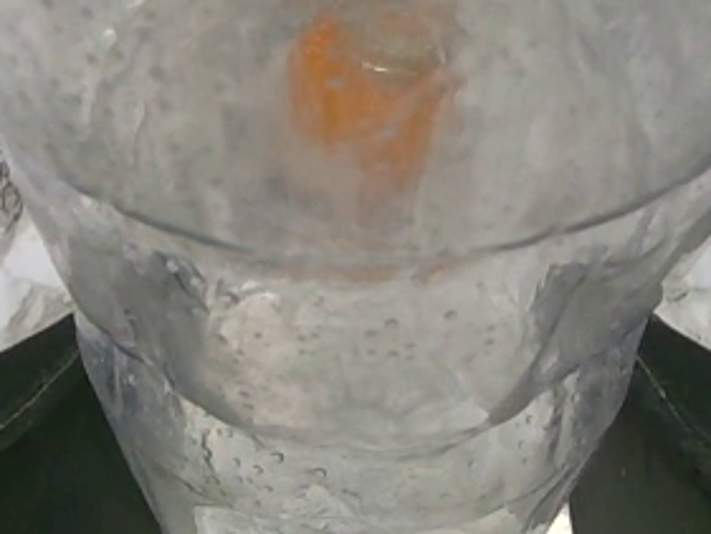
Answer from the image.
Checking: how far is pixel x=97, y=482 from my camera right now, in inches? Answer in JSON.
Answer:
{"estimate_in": 4.2}
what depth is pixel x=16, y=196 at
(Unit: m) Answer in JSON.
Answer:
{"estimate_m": 0.381}
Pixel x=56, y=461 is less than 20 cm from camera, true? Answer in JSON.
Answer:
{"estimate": true}
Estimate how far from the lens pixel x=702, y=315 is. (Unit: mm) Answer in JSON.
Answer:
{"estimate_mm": 423}
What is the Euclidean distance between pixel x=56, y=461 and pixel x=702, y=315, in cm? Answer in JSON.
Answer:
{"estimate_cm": 37.2}
